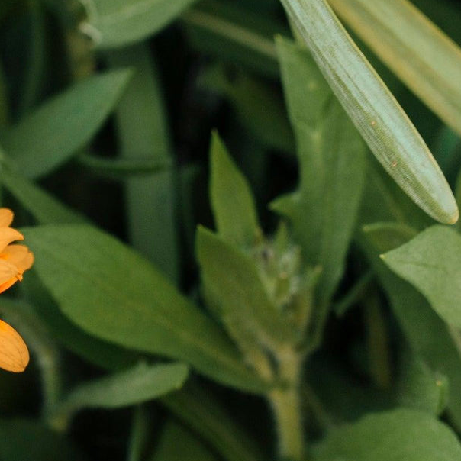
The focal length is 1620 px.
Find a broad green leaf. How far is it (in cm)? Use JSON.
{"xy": [323, 169], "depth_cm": 27.8}
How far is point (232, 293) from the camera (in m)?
0.278
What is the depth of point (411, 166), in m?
0.231
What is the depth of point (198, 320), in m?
0.291
